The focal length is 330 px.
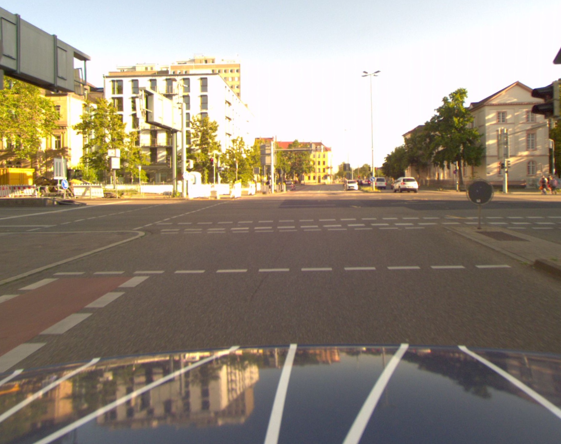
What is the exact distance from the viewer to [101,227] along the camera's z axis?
11995mm

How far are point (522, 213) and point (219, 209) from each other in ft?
45.6

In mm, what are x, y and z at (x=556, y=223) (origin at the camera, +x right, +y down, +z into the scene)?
(9171, 31, 10671)

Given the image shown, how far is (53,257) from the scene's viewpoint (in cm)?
772

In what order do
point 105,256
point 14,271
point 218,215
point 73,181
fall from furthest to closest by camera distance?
point 73,181
point 218,215
point 105,256
point 14,271

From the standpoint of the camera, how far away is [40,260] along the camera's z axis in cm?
748

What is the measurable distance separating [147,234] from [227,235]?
272 cm

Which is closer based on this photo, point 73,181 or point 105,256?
point 105,256

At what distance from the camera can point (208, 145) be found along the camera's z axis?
1778 inches

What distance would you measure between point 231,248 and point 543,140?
5661 cm

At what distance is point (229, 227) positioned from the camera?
443 inches

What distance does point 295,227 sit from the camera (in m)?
10.7

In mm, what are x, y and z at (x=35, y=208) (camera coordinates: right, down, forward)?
(-14288, -883, 19885)

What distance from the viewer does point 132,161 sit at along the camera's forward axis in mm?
42927

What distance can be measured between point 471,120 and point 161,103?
148 feet

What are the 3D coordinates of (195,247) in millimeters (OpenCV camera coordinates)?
(-2083, 578, 8332)

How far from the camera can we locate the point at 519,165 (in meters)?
46.9

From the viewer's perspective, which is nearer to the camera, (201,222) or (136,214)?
(201,222)

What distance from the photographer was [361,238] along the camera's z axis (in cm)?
881

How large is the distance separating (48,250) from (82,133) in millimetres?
41302

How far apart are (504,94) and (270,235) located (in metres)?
53.1

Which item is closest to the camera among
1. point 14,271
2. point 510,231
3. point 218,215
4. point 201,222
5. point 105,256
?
point 14,271

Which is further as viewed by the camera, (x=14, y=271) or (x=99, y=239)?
(x=99, y=239)
